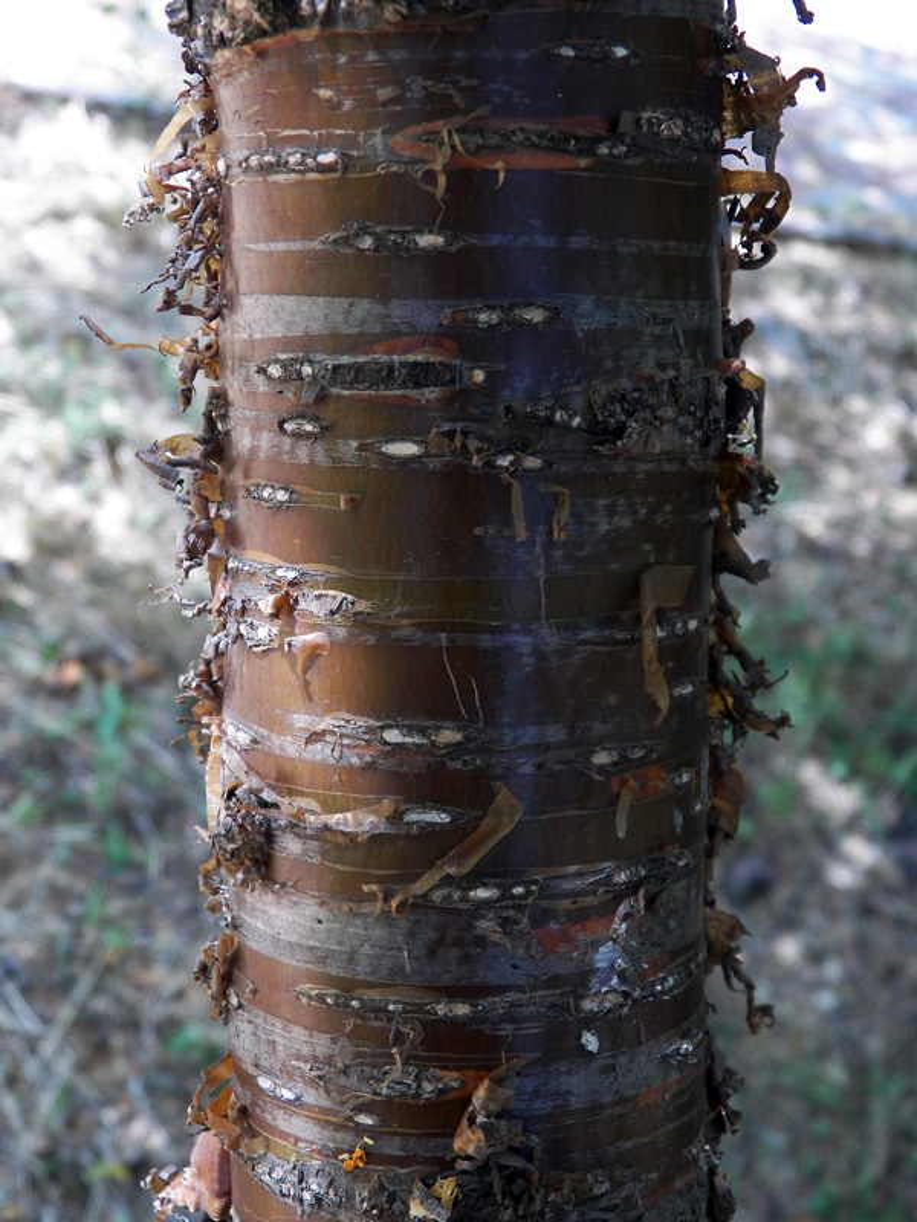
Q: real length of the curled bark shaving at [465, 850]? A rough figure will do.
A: That's around 0.04m.
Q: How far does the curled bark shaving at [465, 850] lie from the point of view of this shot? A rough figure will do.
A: Close to 0.37m.
